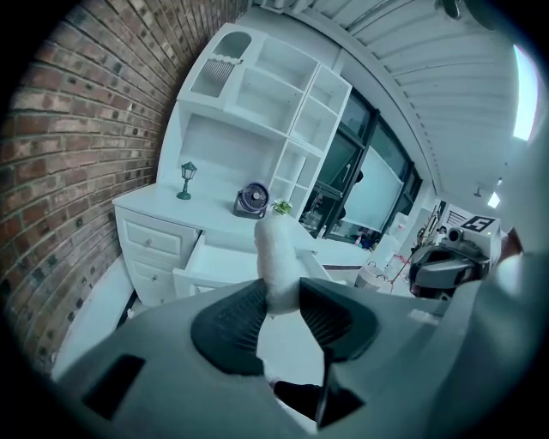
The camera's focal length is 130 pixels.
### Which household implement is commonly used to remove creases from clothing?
An iron

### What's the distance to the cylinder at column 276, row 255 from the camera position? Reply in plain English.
The photo places the cylinder at column 276, row 255 at a depth of 4.4 inches.

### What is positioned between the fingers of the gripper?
A white, roughly cylindrical object

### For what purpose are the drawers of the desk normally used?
Storing items

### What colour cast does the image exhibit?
A cool, bluish-green cast

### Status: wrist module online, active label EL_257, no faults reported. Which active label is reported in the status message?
EL_257

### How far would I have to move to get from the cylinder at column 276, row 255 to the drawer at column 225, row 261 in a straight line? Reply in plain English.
Going straight from the cylinder at column 276, row 255 to the drawer at column 225, row 261 covers 18.7 inches.

